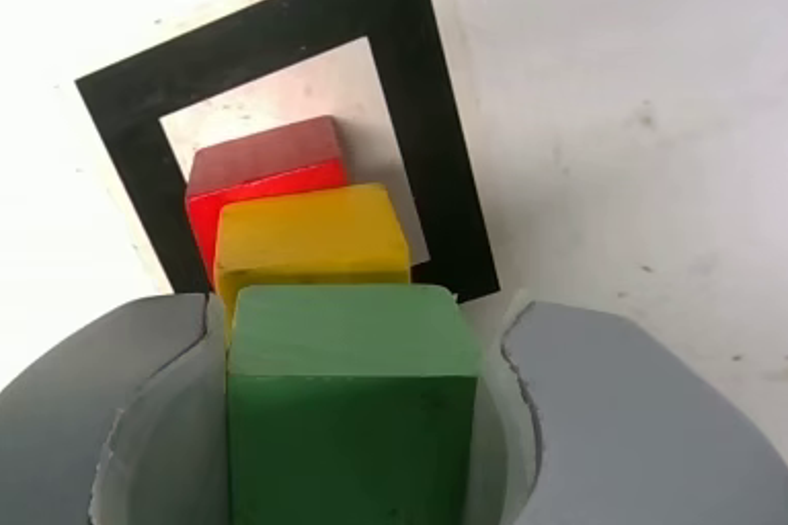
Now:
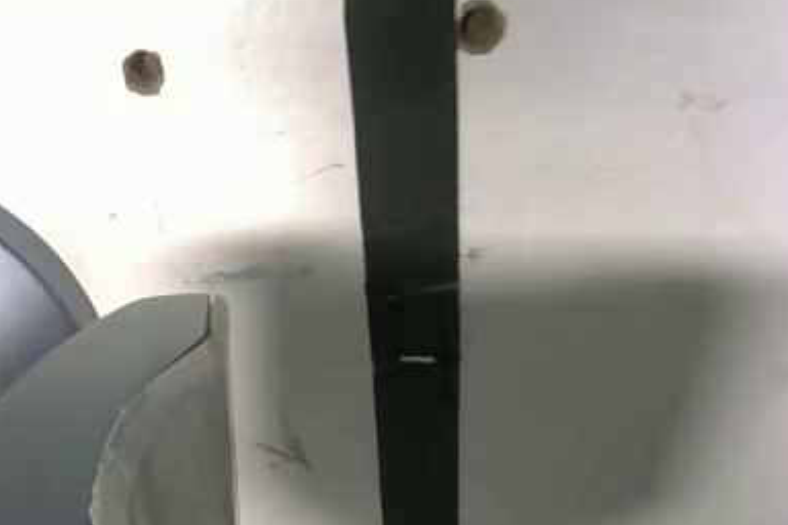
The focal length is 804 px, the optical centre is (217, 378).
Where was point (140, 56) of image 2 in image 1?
out of view
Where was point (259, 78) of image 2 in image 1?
out of view
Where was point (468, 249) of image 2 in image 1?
out of view
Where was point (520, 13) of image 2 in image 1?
out of view
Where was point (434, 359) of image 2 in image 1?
out of view
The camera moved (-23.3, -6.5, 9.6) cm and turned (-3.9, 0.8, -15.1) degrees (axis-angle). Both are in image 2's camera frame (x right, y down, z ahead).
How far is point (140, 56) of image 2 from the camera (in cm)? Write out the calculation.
Same point in image 1: out of view, so can't triangulate
Depth ≈ 15.8 cm
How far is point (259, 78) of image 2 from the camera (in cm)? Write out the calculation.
Same point in image 1: out of view, so can't triangulate
Depth ≈ 15.6 cm
